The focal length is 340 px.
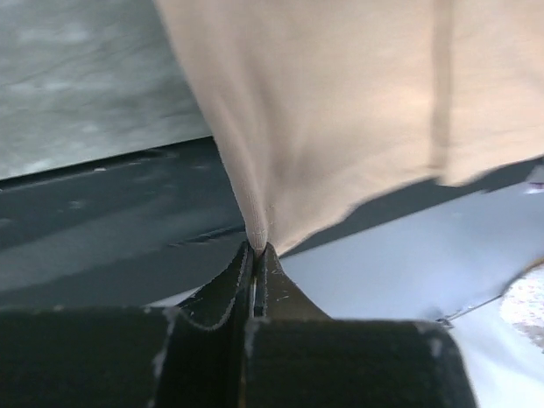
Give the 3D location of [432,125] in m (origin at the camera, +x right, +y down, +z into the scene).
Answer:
(0.096, -0.047, 0.205)

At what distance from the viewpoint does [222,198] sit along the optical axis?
0.199 m

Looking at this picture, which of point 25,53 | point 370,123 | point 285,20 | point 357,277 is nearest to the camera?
point 25,53

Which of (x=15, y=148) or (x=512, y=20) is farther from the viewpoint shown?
(x=512, y=20)

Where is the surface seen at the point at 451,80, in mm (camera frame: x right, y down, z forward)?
(99, -68, 188)

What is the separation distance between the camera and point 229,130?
0.161 m

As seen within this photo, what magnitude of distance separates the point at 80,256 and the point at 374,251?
0.249 m

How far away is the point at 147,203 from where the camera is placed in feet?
0.595

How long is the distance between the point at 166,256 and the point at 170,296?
43 millimetres

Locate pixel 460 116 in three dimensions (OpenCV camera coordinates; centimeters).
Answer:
(11.2, -5.2, 20.3)

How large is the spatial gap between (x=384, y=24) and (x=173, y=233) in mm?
154

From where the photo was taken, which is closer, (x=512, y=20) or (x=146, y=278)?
(x=512, y=20)

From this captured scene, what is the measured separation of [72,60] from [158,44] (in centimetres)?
3.2

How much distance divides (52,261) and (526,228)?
22.10 inches

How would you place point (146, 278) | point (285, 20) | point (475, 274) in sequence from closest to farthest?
point (285, 20), point (146, 278), point (475, 274)

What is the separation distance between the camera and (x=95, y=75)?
13.3 centimetres

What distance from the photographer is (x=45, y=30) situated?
0.118 m

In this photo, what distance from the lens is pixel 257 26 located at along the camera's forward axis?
142mm

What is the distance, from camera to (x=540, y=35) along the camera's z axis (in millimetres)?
185

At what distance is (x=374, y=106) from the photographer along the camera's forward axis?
186 mm

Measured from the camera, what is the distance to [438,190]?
297mm
